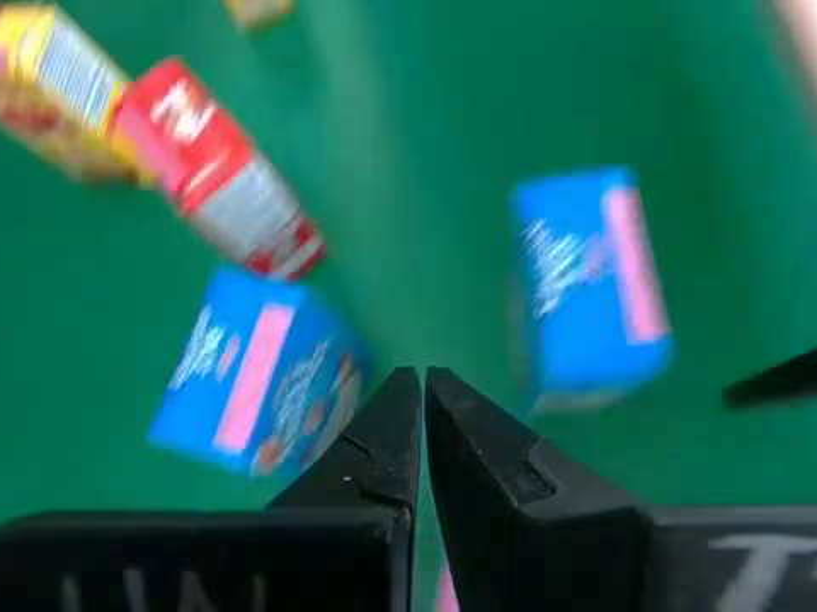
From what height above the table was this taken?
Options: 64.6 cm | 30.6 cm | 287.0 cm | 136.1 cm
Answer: 30.6 cm
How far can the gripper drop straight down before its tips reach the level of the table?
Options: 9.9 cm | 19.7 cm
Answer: 19.7 cm
